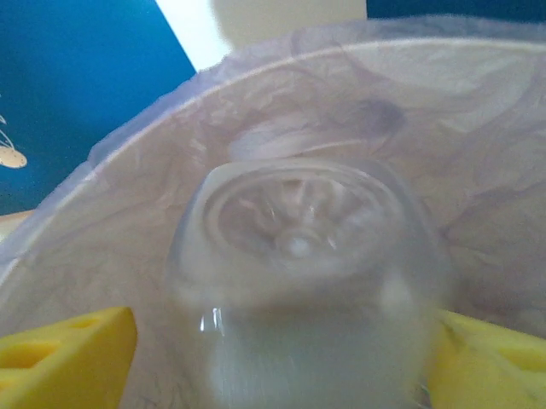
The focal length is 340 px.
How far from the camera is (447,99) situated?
0.133 m

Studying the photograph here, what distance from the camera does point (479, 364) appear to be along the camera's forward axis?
0.066 metres

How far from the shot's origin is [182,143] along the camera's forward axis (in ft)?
0.498

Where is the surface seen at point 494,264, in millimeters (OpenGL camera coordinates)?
(135, -36, -201)

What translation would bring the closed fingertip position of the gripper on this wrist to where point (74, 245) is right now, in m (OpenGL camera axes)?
(-0.084, 0.016, -0.046)

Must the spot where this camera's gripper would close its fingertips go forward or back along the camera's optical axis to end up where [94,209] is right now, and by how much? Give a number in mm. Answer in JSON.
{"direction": "forward", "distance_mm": 48}

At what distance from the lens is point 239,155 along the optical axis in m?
0.172

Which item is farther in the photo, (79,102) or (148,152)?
(79,102)

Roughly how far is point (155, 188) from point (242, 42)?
12.7 cm

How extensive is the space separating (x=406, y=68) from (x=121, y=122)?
0.795 ft

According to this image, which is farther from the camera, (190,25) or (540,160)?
(190,25)

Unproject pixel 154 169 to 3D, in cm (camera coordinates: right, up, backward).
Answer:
(-5.3, 1.6, -15.3)

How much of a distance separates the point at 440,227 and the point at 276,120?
123 millimetres

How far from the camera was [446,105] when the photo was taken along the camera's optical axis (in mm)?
135

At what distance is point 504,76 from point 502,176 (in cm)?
5.2

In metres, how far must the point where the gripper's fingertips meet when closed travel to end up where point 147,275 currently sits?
0.107

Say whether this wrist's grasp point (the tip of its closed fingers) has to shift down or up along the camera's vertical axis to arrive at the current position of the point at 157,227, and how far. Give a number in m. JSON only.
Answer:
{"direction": "up", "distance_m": 0.022}

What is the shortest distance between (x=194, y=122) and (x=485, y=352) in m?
0.129

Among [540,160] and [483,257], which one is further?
[483,257]

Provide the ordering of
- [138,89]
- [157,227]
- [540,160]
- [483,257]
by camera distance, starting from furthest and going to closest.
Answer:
[138,89] > [483,257] > [157,227] > [540,160]

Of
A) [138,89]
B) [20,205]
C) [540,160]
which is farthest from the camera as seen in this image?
[20,205]

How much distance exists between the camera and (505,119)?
127 mm

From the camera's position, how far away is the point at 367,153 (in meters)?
0.181

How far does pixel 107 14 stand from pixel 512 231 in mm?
267

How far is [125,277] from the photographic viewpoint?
16.5 centimetres

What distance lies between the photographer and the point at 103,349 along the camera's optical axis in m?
0.078

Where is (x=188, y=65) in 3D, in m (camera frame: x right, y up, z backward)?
(-0.060, 0.101, -0.241)
